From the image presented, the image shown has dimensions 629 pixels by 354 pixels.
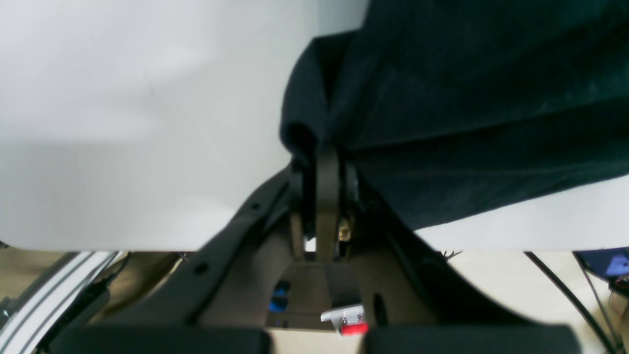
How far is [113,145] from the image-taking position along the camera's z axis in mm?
155

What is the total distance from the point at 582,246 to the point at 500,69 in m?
0.12

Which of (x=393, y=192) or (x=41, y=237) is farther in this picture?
(x=41, y=237)

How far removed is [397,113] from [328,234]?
0.205 feet

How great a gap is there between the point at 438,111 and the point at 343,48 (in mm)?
51

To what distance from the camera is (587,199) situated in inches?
5.61

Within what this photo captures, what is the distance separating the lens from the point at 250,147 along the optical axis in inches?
5.81

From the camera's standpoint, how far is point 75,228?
18.7 centimetres

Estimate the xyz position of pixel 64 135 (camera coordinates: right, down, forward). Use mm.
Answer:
(-151, -26, 156)

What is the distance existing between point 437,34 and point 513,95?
44mm

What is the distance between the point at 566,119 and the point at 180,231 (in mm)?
222

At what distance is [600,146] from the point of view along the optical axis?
0.12m

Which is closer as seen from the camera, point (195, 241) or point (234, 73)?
point (234, 73)

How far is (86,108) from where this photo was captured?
14.7cm

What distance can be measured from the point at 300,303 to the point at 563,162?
0.60 meters

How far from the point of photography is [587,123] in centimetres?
11.7

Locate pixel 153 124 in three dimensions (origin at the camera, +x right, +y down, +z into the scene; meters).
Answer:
(-0.092, -0.031, 0.147)

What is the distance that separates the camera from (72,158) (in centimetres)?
16.2

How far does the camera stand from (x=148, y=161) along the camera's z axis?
0.16 metres

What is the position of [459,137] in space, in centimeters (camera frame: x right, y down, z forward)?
(6.5, -2.0, 12.4)
